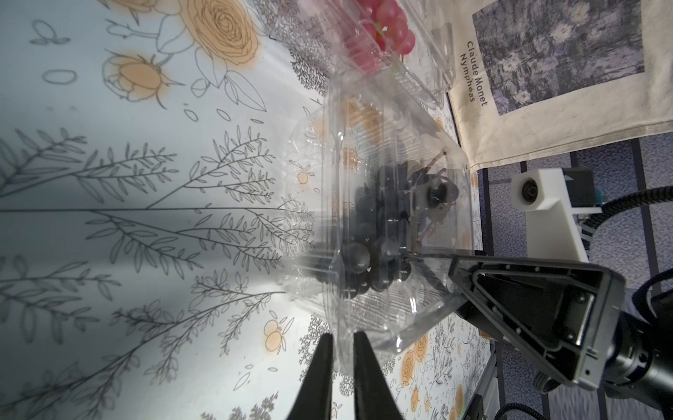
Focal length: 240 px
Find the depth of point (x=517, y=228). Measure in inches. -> Around 23.4 in.
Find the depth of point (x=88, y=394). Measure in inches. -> Around 3.2 in.
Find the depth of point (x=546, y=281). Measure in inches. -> Around 5.5 in.
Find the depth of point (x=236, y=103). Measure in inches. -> Around 5.0 in.
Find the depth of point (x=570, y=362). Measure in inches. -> Around 4.9 in.
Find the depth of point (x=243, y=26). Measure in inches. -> Around 5.3 in.
